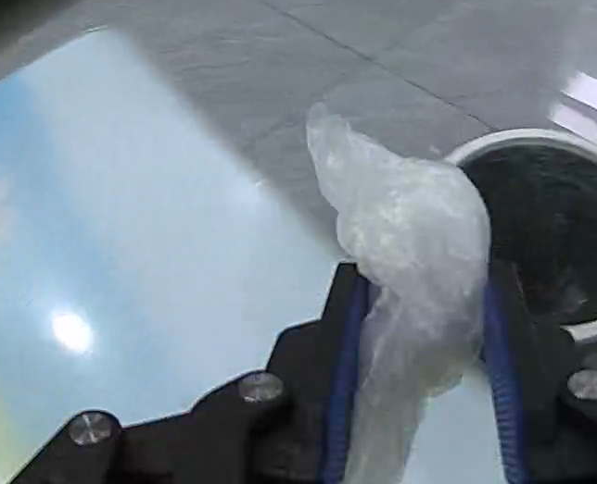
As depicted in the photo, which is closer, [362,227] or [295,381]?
[295,381]

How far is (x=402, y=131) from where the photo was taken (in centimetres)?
94.3

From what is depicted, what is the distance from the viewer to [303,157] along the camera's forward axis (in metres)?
0.942

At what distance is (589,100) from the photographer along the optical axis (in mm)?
922

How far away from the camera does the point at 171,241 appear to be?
302 mm

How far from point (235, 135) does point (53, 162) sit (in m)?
0.661

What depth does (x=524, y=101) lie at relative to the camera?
94.1 cm

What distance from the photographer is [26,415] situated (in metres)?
0.257

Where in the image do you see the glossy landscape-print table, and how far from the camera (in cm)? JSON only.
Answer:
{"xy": [137, 155], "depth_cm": 34.1}

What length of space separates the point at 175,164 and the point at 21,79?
18.4 cm

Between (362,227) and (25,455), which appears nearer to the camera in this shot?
(362,227)

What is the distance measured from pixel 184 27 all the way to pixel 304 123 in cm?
44.8

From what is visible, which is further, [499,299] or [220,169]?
[220,169]

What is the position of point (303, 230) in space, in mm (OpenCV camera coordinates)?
(3, -6, 294)

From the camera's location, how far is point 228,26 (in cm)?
119.5

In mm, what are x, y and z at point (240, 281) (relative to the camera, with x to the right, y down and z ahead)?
(-29, 20, 283)

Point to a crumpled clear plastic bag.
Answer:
(411, 238)

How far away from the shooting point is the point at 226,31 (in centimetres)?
118.0
